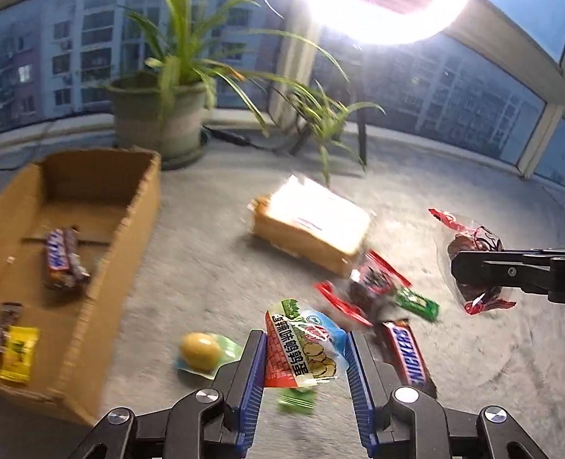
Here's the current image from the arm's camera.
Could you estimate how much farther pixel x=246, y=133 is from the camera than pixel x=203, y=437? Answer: 46.9 cm
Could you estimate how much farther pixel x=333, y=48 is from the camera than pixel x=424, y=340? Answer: 25.4 cm
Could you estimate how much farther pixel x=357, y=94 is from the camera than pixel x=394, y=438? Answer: 37.5 cm
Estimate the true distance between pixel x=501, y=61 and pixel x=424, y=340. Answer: 75.8 cm
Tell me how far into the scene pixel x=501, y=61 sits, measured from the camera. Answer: 53.2 cm
